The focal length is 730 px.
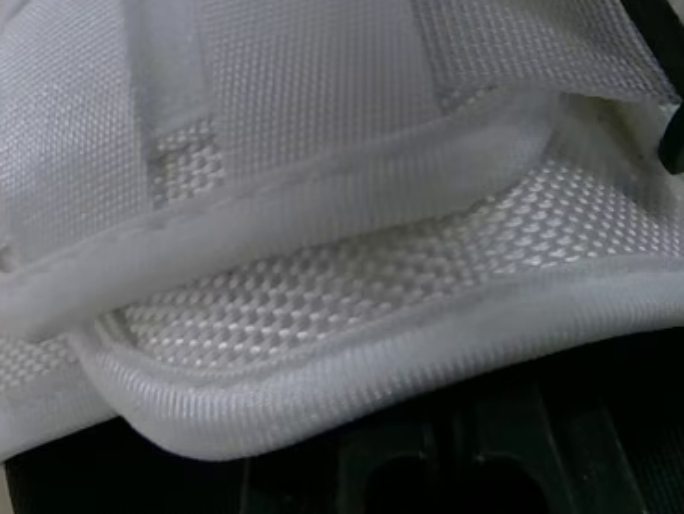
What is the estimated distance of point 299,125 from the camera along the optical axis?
61 mm

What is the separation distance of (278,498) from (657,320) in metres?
0.036

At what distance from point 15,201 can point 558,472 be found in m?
0.053

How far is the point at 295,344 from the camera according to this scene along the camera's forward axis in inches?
2.40

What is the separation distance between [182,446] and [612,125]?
0.051m

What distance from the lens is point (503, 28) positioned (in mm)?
66

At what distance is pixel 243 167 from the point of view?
0.061m

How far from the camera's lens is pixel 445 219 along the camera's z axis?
2.40 inches

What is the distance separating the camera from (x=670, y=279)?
67 mm

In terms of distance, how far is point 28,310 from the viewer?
0.068 meters

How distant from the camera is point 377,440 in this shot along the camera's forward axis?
6.0 centimetres

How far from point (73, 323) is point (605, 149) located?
0.053 m

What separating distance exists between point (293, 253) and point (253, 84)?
1.5 cm

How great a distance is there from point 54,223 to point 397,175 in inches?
1.25

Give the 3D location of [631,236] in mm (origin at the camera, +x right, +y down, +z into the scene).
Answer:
(27, -2, 68)

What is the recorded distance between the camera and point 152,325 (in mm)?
64

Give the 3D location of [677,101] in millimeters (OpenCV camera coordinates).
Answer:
(33, -15, 71)

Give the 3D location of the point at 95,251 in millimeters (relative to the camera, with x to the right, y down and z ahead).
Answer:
(-22, -1, 64)
